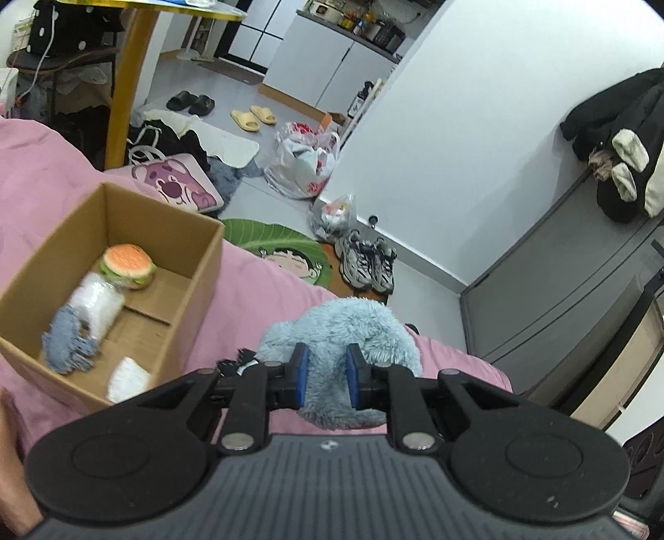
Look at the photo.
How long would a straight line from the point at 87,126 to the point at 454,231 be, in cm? approx 161.6 cm
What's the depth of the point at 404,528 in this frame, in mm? The depth is 37 mm.
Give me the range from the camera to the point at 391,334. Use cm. The depth is 15.6 cm.
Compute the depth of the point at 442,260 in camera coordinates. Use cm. Roughly 144.9 cm from the viewpoint.
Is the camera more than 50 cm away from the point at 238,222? Yes
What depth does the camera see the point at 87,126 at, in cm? 77.8 cm.
